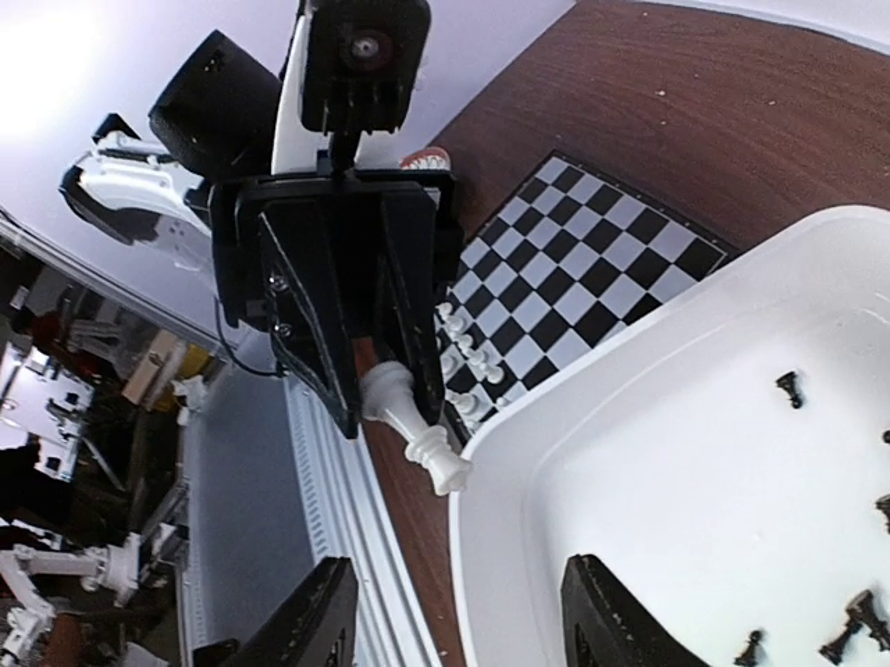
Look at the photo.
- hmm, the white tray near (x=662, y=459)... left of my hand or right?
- right
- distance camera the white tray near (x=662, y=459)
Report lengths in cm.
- 30.1 cm
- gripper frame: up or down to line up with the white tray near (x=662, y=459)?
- down
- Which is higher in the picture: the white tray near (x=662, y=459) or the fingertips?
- the white tray near (x=662, y=459)
